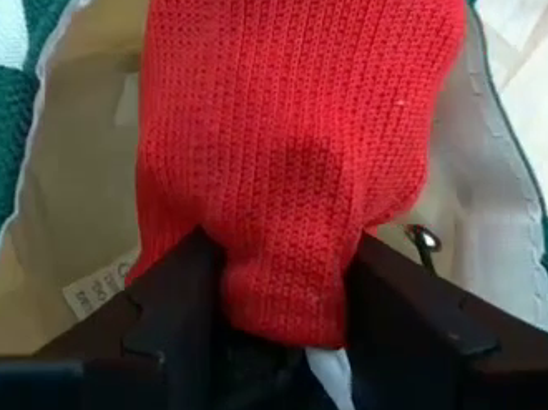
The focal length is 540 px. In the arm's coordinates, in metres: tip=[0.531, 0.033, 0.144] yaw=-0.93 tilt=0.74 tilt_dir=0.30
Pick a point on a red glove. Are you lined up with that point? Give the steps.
Red glove: at (293, 85)
Going straight down, the gripper lands at: (272, 245)
Gap right in the picture ≈ -0.006 m (as if seen from straight overhead; perspective puts the point's pixel right of the landing spot)
Gap up in the picture ≈ 0.024 m
Picture right, in the arm's axes = (cos(yaw), sin(yaw)) = (cos(-0.93), sin(-0.93)) = (0.598, -0.802)
Picture up, in the arm's axes = (-sin(yaw), cos(yaw)) = (0.802, 0.598)
Move = gap right × picture right + gap up × picture up = -0.006 × (0.598, -0.802) + 0.024 × (0.802, 0.598) = (0.016, 0.019) m
Goal = tip + move = (0.531, 0.033) + (0.016, 0.019) = (0.547, 0.052) m
Distance to move = √(0.016² + 0.019²) = 0.025 m
Lined up (within 0.02 m)? 0.025 ≥ 0.02, so no
